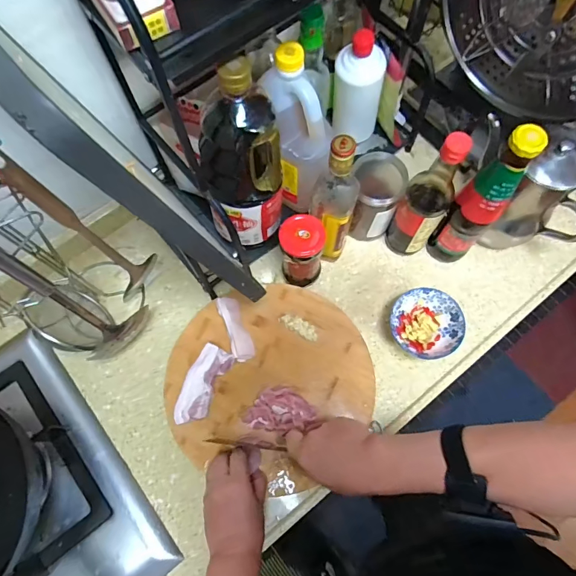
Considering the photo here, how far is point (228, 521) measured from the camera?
1.558ft

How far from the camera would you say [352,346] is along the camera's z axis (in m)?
0.635

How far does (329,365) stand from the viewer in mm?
627

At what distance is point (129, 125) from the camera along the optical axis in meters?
0.599

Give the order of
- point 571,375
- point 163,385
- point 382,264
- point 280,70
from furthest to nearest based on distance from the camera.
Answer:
point 571,375 → point 382,264 → point 163,385 → point 280,70

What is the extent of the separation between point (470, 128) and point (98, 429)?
786 mm

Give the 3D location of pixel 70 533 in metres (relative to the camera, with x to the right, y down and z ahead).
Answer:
(-0.317, 0.359, 0.560)

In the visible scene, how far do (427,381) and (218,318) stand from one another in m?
0.351

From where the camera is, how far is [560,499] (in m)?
0.337

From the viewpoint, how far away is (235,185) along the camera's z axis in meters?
0.535

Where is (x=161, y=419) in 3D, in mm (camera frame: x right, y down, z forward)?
(-198, 209, 616)

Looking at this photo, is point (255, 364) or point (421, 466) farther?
point (255, 364)

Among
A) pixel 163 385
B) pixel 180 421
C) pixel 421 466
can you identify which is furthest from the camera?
pixel 163 385

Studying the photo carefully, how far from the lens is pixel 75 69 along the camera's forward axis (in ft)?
1.609

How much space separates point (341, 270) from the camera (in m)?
0.705

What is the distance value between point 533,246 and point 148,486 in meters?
0.750

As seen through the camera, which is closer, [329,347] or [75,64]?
[75,64]

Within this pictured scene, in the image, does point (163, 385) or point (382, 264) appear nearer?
point (163, 385)

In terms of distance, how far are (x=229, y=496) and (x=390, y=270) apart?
1.439 feet

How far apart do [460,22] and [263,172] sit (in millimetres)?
361

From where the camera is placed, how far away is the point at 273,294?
672 millimetres

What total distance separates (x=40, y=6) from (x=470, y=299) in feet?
2.260

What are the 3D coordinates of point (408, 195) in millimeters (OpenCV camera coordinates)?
(173, -130, 593)
